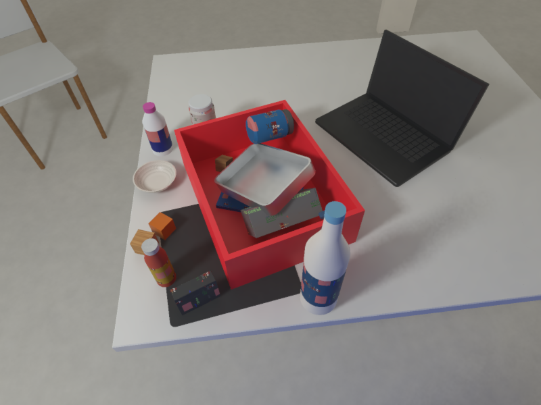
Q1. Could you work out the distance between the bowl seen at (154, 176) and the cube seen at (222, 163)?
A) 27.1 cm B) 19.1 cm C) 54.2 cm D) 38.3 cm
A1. B

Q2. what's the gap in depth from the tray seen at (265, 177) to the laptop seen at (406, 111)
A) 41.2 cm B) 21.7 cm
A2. B

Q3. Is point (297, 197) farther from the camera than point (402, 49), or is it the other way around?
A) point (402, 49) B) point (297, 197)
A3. A

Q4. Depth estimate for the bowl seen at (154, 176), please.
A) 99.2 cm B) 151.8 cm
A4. A

